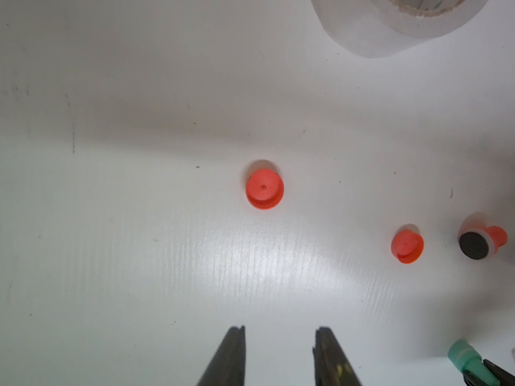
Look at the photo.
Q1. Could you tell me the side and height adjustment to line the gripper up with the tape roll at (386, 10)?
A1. Right by 2.0 in, up by 4.3 in.

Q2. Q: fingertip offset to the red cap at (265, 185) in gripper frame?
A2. Left by 0.4 in, up by 0.6 in, forward by 3.8 in.

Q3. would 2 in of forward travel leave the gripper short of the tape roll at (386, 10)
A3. Yes.

